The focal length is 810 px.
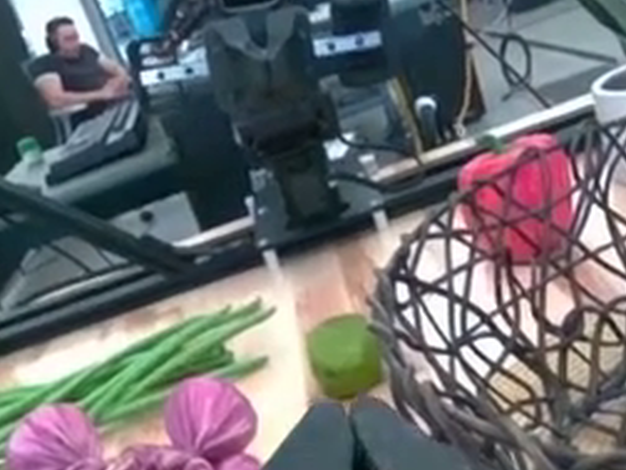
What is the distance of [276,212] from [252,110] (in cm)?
11.9

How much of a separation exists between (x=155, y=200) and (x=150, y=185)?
0.99 inches

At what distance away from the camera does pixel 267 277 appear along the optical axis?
728 mm

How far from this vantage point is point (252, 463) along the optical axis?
15.07 inches

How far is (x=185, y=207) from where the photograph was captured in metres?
1.264

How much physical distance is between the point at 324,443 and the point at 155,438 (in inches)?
18.02

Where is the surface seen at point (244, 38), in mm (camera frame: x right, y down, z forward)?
(-51, -142, 598)

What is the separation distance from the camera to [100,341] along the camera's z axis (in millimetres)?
735

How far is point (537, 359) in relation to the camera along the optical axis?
416 millimetres

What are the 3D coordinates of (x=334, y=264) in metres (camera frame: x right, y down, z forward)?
(0.017, 0.027, 0.700)

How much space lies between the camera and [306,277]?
69.5 cm

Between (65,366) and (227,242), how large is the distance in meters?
0.223

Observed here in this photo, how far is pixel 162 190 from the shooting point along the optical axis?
4.081 ft

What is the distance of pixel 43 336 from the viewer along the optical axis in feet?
2.610

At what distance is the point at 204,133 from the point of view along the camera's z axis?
1188 millimetres

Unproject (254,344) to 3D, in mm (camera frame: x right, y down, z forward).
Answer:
(-45, 83, 603)
